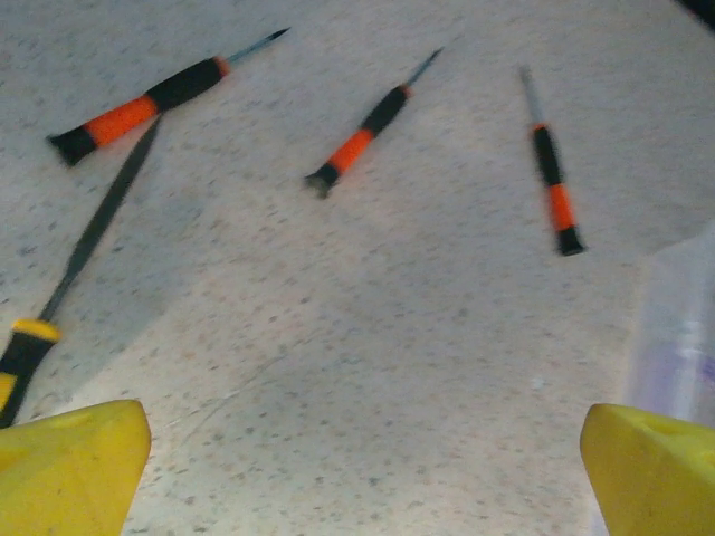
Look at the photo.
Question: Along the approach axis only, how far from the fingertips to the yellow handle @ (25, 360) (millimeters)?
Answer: 65

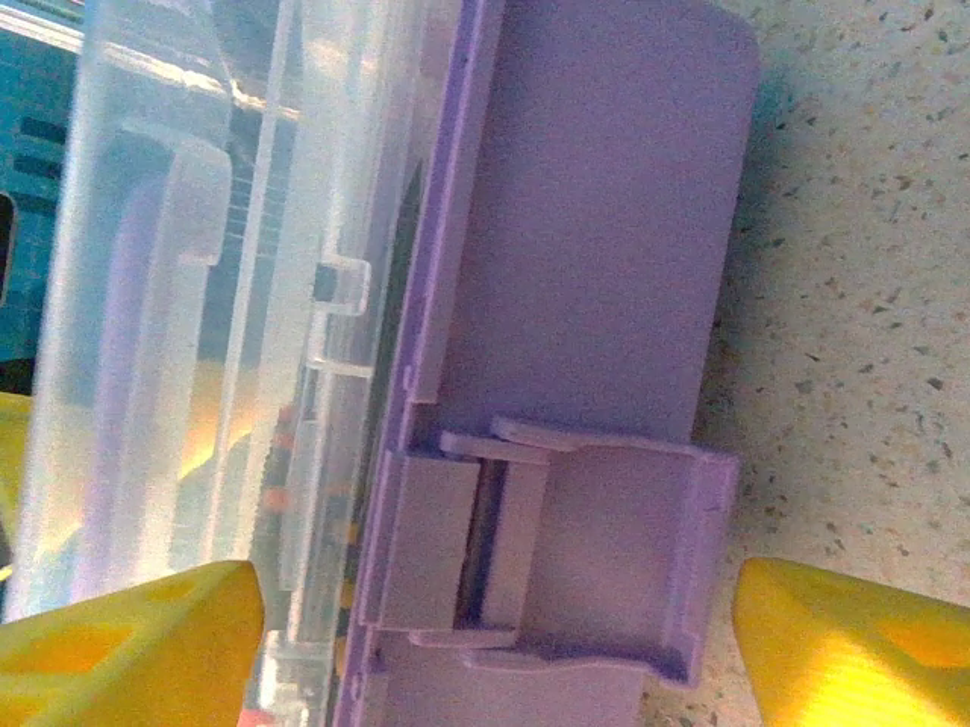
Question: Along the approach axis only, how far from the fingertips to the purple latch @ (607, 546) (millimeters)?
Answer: 12

